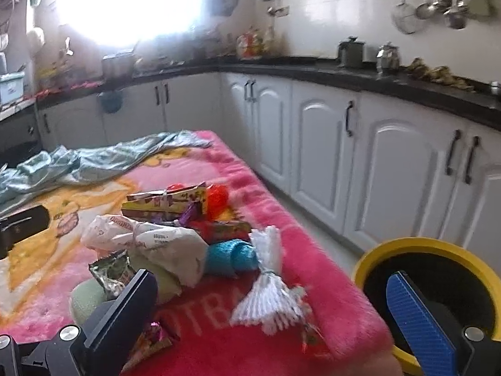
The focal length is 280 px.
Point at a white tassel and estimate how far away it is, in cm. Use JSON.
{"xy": [271, 298], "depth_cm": 26.0}
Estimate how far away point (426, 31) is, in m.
1.010
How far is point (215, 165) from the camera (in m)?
0.625
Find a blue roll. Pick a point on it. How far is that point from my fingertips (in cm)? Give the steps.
Where the fingertips would meet: pixel (275, 273), depth ≈ 12.9 cm
Blue roll: pixel (234, 257), depth ≈ 30.6 cm
Ahead = object depth - fingertip depth = 30.6 - 12.9 = 17.7 cm
Right of the fingertips ≈ -4.3 cm
Down from the fingertips ≈ 3.2 cm
Distance = √(ahead² + right² + down²) = √(17.7² + (-4.3)² + 3.2²) = 18.5 cm
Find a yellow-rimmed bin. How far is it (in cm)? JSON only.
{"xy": [431, 262], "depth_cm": 44.5}
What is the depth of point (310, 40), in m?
1.723
